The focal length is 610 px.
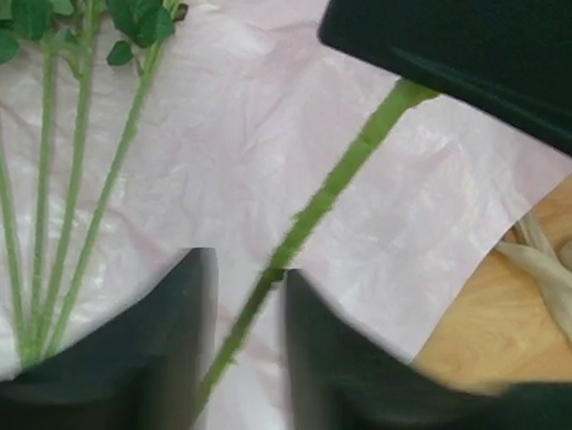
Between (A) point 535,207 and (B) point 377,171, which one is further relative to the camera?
(A) point 535,207

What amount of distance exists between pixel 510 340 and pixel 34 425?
0.47 m

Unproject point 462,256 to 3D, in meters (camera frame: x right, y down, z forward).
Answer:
(0.130, 0.031, 0.467)

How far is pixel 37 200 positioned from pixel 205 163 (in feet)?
0.38

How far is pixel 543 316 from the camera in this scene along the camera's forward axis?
477 mm

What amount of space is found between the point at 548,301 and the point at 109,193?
0.34 m

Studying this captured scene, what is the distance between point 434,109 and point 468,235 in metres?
0.10

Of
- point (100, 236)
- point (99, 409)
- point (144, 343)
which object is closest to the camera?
point (99, 409)

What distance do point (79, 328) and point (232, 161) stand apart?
154 mm

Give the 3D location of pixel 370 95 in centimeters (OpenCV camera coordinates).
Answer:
(6.3, -9.1, 47.0)

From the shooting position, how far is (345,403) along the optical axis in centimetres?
6.7

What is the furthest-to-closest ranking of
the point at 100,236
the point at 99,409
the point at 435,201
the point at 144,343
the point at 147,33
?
the point at 435,201, the point at 147,33, the point at 100,236, the point at 144,343, the point at 99,409

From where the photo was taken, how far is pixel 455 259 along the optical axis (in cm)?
46.5

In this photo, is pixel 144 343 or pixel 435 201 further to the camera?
pixel 435 201

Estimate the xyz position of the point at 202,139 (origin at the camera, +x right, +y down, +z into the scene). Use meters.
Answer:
(-0.061, -0.055, 0.436)

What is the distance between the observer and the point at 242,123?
44.6 cm

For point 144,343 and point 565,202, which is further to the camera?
point 565,202

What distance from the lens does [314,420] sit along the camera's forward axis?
8.1 cm

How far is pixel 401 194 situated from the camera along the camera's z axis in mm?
464

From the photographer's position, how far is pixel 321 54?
46.9 centimetres

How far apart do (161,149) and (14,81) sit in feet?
0.37

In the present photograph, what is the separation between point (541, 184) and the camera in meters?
0.47

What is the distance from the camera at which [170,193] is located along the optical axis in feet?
1.37
